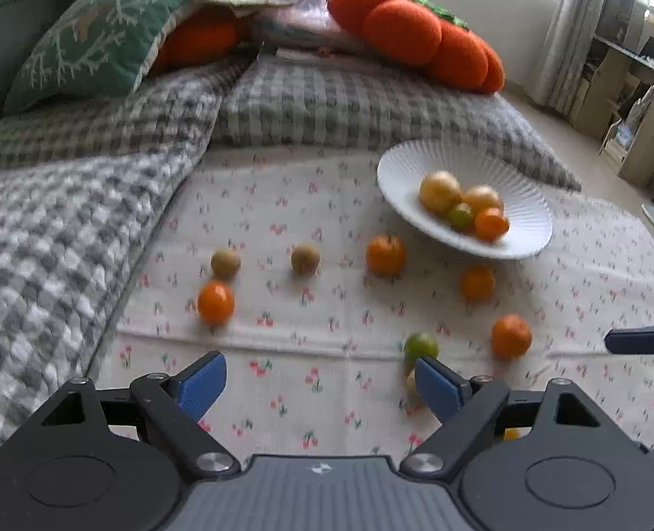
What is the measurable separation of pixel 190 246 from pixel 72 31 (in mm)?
444

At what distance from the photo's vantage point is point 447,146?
44.4 cm

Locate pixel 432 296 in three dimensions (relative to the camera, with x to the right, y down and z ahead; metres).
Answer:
(0.099, 0.029, 0.325)

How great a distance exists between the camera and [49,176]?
1.017 ft

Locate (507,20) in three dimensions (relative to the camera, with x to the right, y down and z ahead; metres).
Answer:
(1.226, -1.668, 1.758)

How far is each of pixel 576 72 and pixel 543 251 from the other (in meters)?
2.284

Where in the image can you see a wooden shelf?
(652,129)

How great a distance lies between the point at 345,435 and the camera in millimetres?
231

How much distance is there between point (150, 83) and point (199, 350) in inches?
17.46

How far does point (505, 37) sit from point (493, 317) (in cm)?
248.2

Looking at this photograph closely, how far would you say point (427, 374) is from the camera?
0.127 meters

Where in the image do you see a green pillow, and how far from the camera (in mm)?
(92, 45), 365 mm

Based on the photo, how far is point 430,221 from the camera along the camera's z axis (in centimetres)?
36.9

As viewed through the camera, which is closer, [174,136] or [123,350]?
[123,350]

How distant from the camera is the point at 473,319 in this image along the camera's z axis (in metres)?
0.310

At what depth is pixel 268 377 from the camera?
25.7 cm

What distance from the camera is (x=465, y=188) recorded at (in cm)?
42.9

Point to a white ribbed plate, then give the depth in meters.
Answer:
[528,217], 0.375 meters

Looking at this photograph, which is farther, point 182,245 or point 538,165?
point 538,165

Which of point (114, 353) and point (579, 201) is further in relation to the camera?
point (579, 201)
